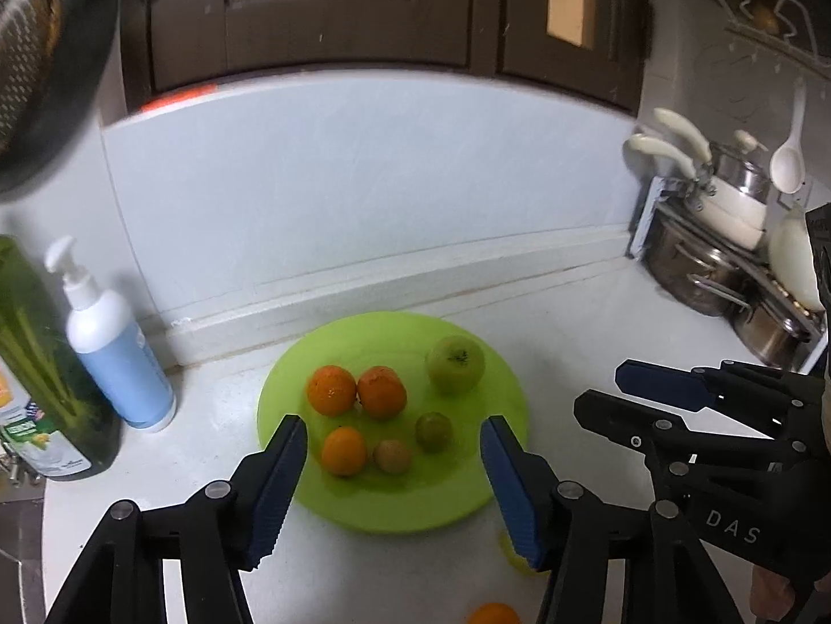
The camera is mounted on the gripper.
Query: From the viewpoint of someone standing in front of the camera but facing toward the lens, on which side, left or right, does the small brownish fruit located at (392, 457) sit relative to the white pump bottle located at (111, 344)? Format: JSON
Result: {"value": "left"}
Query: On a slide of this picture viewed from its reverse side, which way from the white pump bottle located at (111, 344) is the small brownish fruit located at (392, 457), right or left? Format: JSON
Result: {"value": "left"}
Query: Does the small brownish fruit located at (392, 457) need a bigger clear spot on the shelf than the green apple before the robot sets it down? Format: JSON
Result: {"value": "no"}
